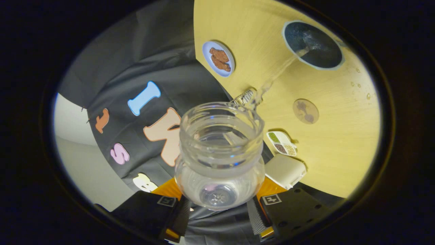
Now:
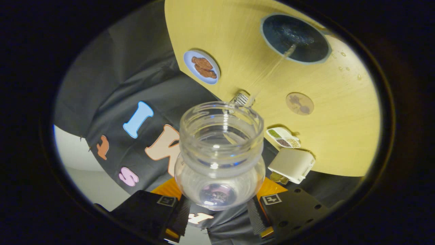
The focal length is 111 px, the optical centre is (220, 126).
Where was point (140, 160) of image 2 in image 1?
[136, 138]
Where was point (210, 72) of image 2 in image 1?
[225, 65]
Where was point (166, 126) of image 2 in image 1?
[169, 109]
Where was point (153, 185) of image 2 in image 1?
[142, 167]
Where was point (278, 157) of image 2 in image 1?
[271, 162]
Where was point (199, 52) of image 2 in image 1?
[219, 44]
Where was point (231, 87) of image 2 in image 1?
[242, 83]
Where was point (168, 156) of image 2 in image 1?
[165, 139]
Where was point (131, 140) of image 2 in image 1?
[132, 117]
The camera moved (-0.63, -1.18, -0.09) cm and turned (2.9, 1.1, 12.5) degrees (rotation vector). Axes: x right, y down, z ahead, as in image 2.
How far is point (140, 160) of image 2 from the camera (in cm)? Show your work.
In image 1: (136, 138)
Lens distortion: too large to triangulate
Depth ≈ 65.0 cm
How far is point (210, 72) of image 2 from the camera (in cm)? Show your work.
In image 1: (225, 65)
Lens distortion: too large to triangulate
Depth ≈ 39.9 cm
